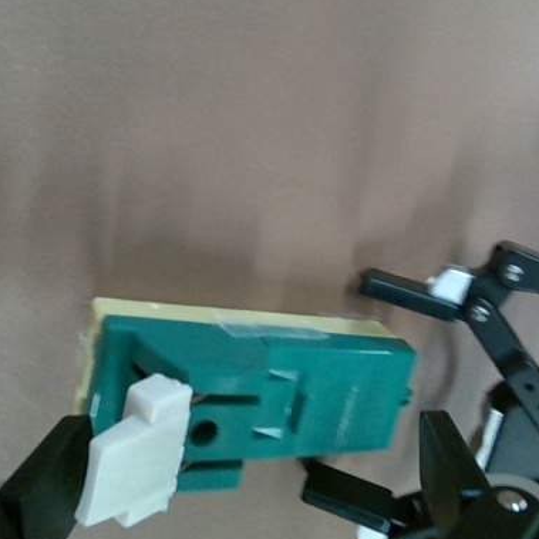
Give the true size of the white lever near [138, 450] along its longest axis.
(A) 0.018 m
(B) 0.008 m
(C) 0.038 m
C

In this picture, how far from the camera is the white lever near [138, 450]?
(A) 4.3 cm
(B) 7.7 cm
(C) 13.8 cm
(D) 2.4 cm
C

